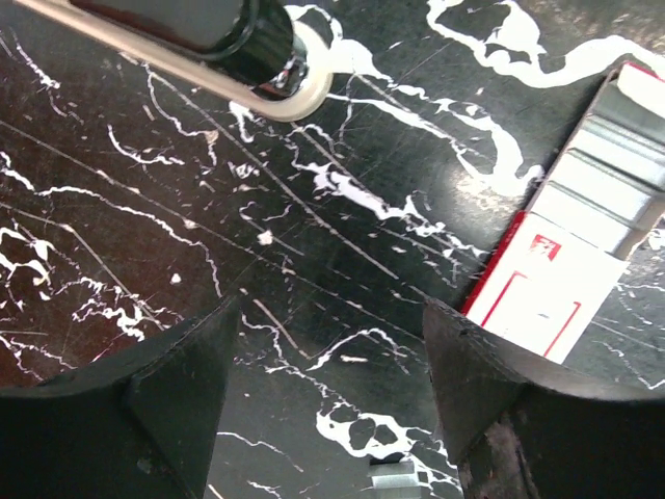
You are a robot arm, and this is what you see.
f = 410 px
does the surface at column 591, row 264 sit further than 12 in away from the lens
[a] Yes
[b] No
b
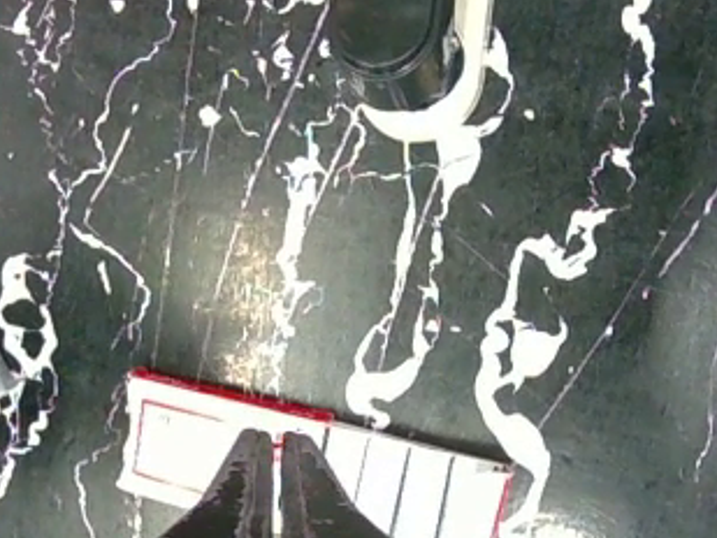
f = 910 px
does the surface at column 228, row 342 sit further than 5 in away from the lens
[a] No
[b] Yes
b
